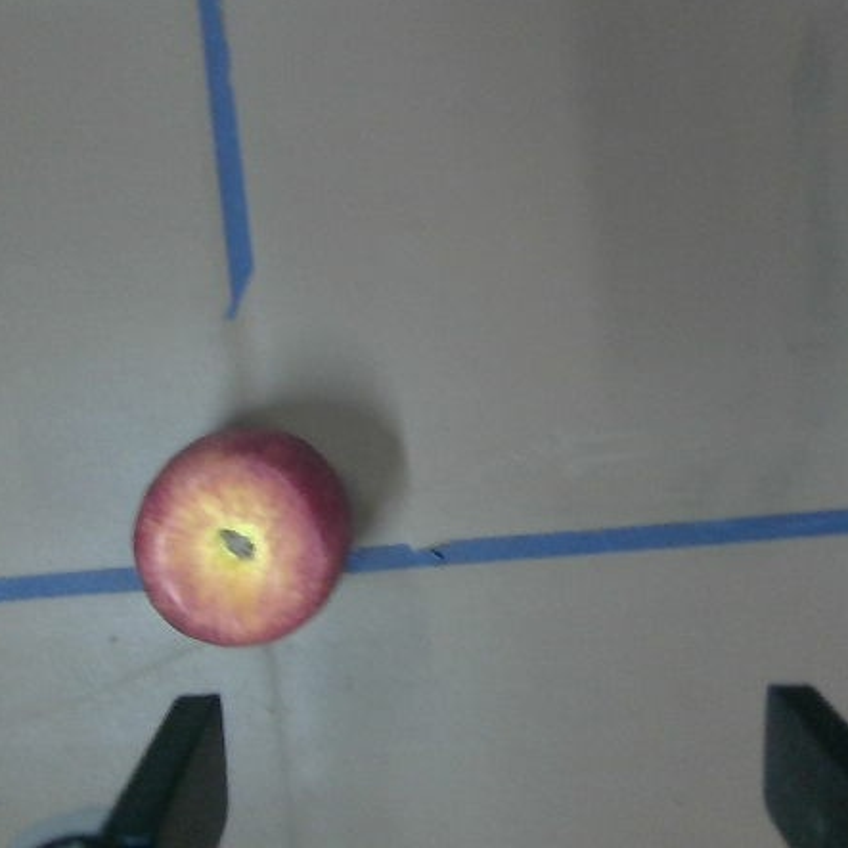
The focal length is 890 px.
Relative to the end effector, the red apple at (242,531) falls on the left.
Only counting the approach direction, the red apple at (242,531) is forward of the fingertip plane by 0.131 m.
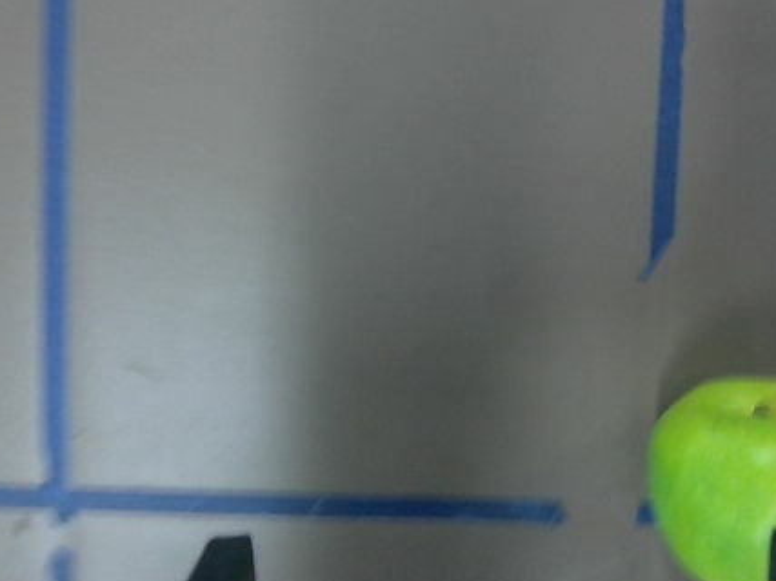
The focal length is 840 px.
Relative to the end effector, the green apple at (753,454) falls on the right.
Only counting the approach direction, the green apple at (753,454) is forward of the fingertip plane by 0.127 m.
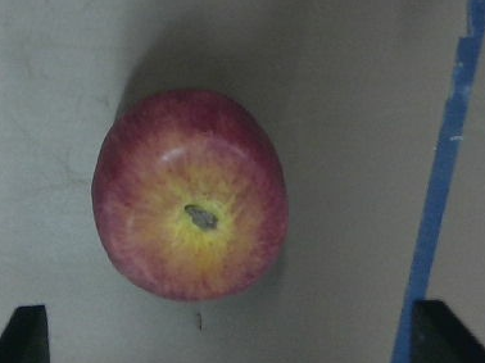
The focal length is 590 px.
Only counting the approach direction, the red apple at (189,180) is forward of the fingertip plane by 0.043 m.
